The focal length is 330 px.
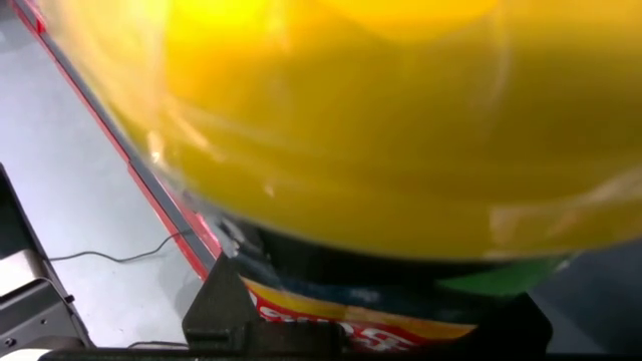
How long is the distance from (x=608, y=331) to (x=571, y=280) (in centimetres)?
4.4

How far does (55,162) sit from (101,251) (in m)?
0.486

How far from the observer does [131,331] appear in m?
1.067

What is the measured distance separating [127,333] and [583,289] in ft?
3.969

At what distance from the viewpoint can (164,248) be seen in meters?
1.201

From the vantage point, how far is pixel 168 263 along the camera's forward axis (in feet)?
3.854

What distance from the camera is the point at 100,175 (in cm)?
133.6

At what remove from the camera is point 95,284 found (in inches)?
44.81

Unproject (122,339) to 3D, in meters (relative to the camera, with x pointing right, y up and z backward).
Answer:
(-0.626, -0.498, -1.055)

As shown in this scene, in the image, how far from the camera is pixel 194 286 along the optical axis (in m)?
1.136

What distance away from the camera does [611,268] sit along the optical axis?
314mm

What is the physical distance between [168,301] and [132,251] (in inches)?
9.18

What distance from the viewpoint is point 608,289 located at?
0.985ft

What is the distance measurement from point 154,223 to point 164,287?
0.246 metres

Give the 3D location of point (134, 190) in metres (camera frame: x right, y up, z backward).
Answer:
(-0.729, -0.027, -1.306)

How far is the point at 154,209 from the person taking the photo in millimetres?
1236

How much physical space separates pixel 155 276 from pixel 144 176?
0.392 m

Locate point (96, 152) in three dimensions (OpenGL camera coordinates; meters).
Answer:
(-0.937, 0.129, -1.389)
